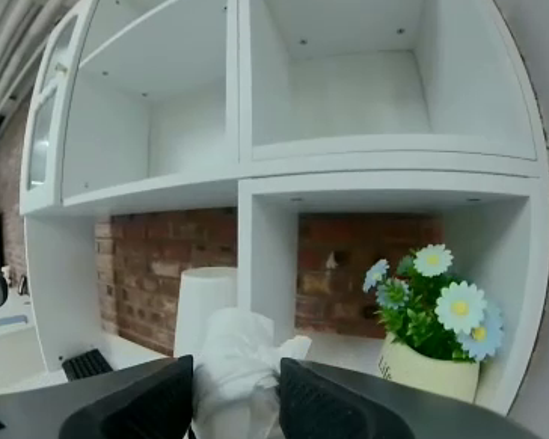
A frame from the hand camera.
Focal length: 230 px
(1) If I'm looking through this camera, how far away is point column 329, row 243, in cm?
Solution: That's 49.8 cm.
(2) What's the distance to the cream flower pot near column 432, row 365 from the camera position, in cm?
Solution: 17.0 cm, roughly.
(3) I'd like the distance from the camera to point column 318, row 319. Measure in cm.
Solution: 49.3 cm or so.
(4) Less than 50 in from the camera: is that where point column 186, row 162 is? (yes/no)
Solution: yes
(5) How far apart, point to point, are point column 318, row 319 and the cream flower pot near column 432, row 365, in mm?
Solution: They're about 340 mm apart.
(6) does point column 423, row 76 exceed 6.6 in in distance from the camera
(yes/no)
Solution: yes
